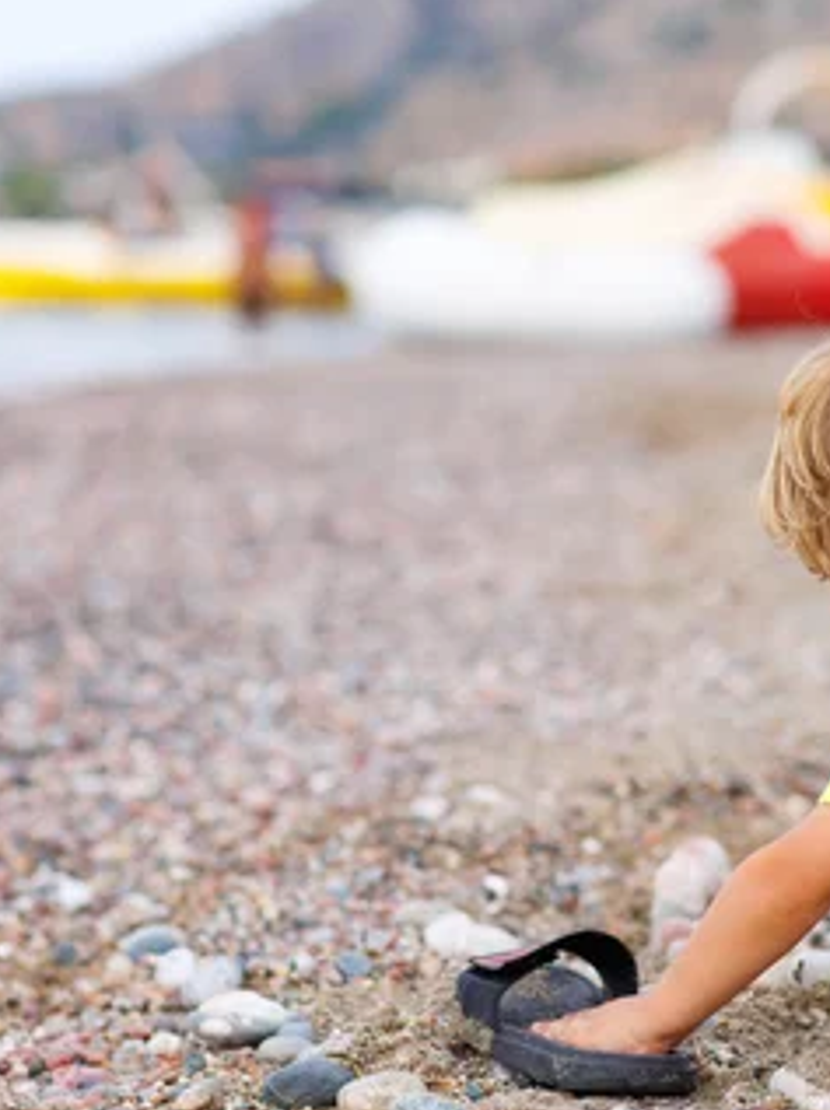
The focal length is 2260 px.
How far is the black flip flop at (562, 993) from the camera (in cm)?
306.4
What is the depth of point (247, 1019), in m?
3.207
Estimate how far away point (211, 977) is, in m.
3.426
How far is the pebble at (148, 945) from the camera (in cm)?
362.0
